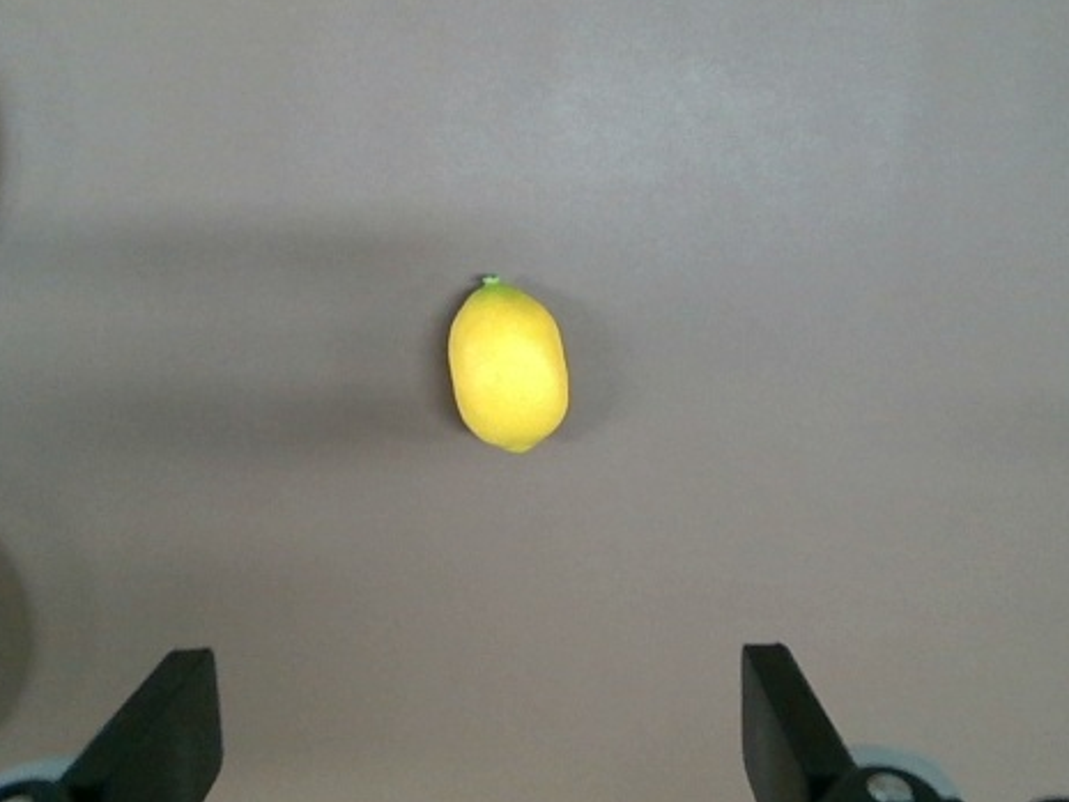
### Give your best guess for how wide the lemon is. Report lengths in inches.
Roughly 2.3 inches.

